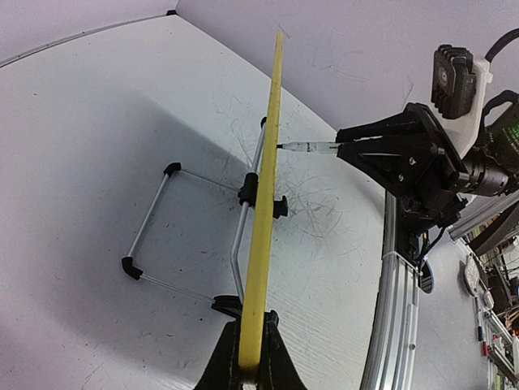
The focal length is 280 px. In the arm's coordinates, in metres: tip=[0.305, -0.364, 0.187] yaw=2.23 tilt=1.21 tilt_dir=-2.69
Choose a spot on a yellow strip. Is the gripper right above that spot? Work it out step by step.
Yellow strip: at (255, 301)
Spot straight below the gripper: (159, 359)
Error right in the picture: about -0.013 m, after correcting for the viewing angle (in raw pixels, the point is right of the landing spot)
Error up in the picture: about 0.003 m
Picture right, in the arm's axes = (cos(yaw), sin(yaw)) = (cos(2.23), sin(2.23)) = (-0.612, 0.790)
Picture up, in the arm's axes = (-sin(yaw), cos(yaw)) = (-0.790, -0.612)
Move = error right * picture right + error up * picture up = -0.013 * (-0.612, 0.790) + 0.003 * (-0.790, -0.612) = (0.006, -0.012) m
Target = tip + move = (0.305, -0.364) + (0.006, -0.012) = (0.311, -0.376) m
Distance to move = sqrt(0.006^2 + (-0.012)^2) = 0.013 m
Lined up (within 0.02 m)? 0.013 < 0.02, so yes
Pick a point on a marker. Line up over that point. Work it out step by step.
Marker: at (294, 146)
Spot straight below the gripper: (159, 359)
Error right in the picture: about 0.055 m
Error up in the picture: about 0.159 m
Picture right, in the arm's axes = (cos(yaw), sin(yaw)) = (cos(2.23), sin(2.23)) = (-0.612, 0.790)
Picture up, in the arm's axes = (-sin(yaw), cos(yaw)) = (-0.790, -0.612)
Move = error right * picture right + error up * picture up = 0.055 * (-0.612, 0.790) + 0.159 * (-0.790, -0.612) = (-0.159, -0.054) m
Target = tip + move = (0.305, -0.364) + (-0.159, -0.054) = (0.146, -0.418) m
Distance to move = sqrt((-0.159)^2 + (-0.054)^2) = 0.168 m
Lined up to begin with (within 0.02 m)? 0.168 >= 0.02, so no
